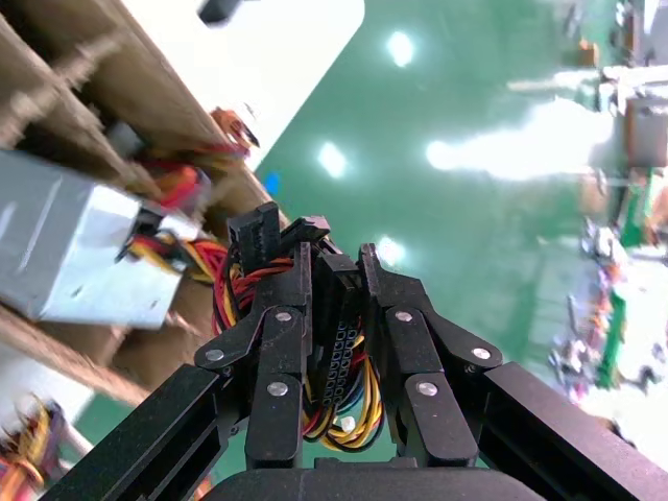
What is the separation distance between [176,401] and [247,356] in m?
0.020

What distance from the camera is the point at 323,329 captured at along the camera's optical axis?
143 mm

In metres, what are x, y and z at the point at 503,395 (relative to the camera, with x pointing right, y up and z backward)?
(0.032, -0.028, -0.089)

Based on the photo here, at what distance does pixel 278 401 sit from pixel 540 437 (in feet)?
0.159

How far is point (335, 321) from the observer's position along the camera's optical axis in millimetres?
139

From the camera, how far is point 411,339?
0.336 feet

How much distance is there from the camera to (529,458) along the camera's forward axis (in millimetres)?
87

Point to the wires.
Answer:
(205, 261)

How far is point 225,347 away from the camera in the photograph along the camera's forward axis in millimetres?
101

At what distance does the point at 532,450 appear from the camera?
0.087 m

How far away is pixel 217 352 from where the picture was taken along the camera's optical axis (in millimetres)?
99

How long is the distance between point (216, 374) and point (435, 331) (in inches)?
1.98

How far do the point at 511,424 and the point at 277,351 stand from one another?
0.050m

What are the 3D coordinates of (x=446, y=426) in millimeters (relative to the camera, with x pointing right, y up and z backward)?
(19, -30, -79)

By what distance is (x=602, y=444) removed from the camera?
7.7 centimetres
